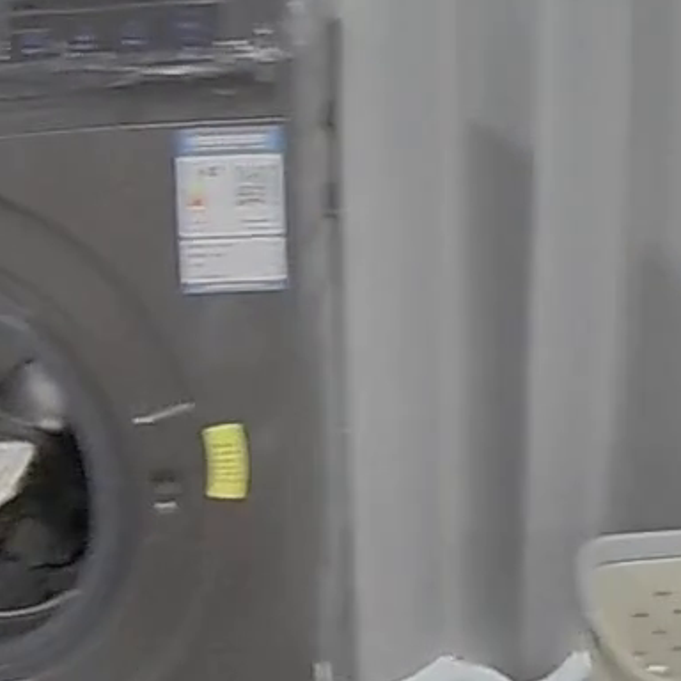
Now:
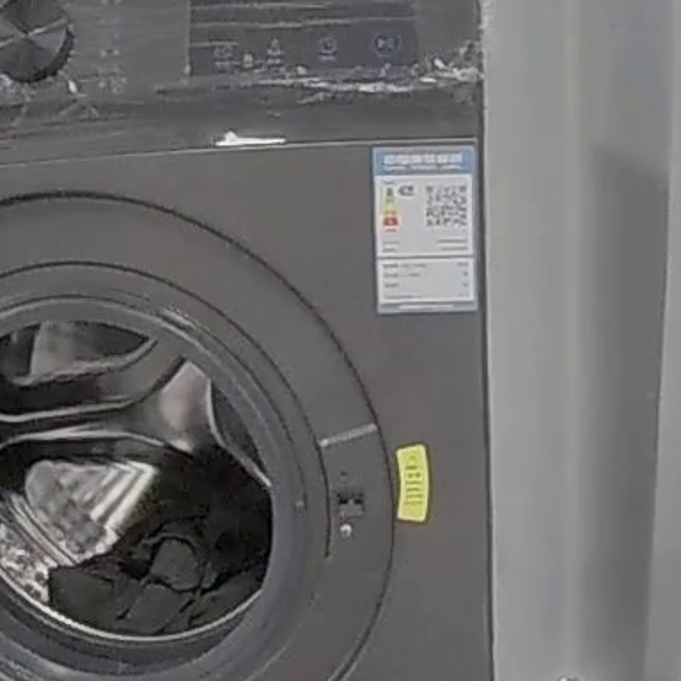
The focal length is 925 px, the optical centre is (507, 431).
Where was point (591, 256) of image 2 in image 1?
[461, 235]
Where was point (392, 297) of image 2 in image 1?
[197, 277]
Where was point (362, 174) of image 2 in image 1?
[166, 156]
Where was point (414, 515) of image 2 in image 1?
[228, 493]
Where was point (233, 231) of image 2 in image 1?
[48, 214]
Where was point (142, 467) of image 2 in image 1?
[20, 445]
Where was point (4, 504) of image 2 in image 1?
out of view
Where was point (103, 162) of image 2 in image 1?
out of view
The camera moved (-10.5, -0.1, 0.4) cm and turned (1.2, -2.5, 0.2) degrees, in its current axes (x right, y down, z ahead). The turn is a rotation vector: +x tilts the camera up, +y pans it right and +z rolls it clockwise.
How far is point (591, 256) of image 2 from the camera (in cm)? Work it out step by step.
Same point in image 1: (461, 235)
Lens distortion: small
With the camera's turn undone = (461, 235) rotated by (-1.2, 2.5, -0.2) degrees = (501, 255)
Disparity in x = 501 − 591 = -90 px
Pixels from centre = 501 − 507 = -6 px
Depth = (focal length × move right − pixels from centre × move ahead) / disparity = (925 × (-10.5) − (-6) × 0.4) / (-90) = (-9712.5 − (-2.4)) / (-90) = -9710.1 / (-90) = 107.9 cm
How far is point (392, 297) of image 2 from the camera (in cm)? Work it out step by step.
Same point in image 1: (197, 277)
Lens distortion: too large to triangulate
Depth by eye ≈ 60.9 cm
